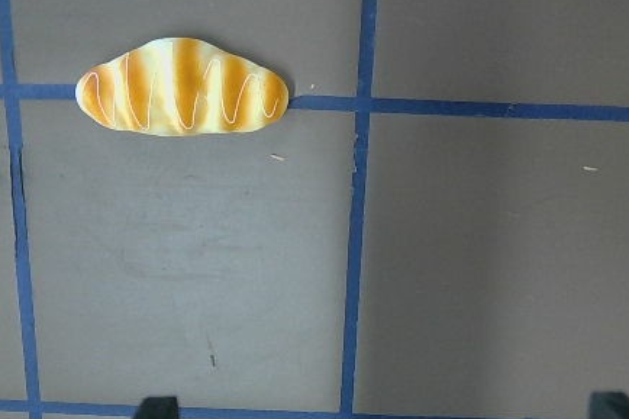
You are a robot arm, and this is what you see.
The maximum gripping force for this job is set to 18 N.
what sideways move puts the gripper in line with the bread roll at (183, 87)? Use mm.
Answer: Left: 112 mm
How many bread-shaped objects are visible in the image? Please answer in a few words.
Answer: One bread-shaped object
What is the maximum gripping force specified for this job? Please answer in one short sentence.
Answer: The maximum gripping force is 18 N.
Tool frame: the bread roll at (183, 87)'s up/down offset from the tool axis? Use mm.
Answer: Up: 79 mm
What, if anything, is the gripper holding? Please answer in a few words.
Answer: Nothing
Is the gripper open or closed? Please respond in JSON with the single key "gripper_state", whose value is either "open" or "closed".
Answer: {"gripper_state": "open"}
